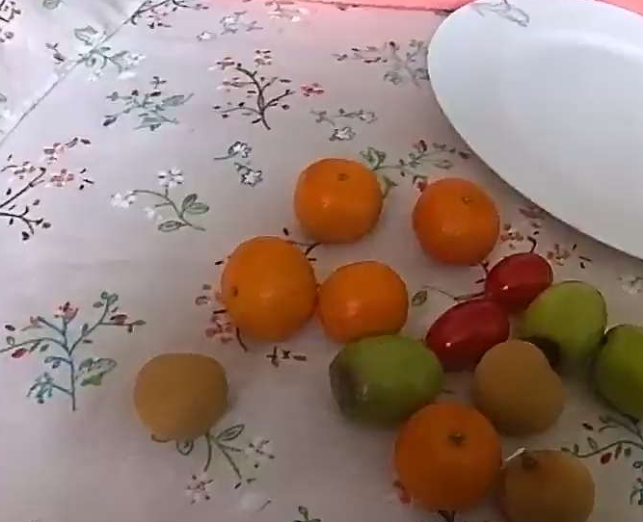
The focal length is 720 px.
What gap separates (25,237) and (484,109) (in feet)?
0.677

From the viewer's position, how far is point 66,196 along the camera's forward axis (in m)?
0.281

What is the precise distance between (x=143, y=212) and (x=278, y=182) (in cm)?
5.6

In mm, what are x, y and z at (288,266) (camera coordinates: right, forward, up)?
(-11, 232, -2)

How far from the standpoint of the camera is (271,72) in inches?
13.39

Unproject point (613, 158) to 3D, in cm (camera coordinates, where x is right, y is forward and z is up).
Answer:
(13.8, 31.6, 5.0)

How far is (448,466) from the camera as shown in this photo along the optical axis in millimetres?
197

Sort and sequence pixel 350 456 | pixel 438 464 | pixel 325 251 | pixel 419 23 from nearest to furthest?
1. pixel 438 464
2. pixel 350 456
3. pixel 325 251
4. pixel 419 23

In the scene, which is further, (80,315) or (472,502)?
(80,315)

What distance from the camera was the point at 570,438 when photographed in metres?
0.227

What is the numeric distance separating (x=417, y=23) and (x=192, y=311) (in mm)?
228

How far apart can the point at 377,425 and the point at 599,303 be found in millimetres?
88

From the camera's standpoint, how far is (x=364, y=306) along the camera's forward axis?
0.749ft

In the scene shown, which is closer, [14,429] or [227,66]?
[14,429]

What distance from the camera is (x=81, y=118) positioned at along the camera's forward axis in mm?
315

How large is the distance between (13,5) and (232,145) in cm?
14.4

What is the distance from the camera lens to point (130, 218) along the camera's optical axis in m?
0.273

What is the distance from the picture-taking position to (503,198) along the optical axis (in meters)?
0.293

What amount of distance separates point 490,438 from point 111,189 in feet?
0.579

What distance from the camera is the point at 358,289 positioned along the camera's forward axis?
23.0 cm

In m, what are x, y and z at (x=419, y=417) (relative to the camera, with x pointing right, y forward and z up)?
(0.029, 0.206, -0.045)

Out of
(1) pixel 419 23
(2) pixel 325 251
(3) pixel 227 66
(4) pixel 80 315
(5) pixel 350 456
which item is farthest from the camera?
(1) pixel 419 23

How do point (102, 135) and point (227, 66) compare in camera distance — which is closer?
point (102, 135)
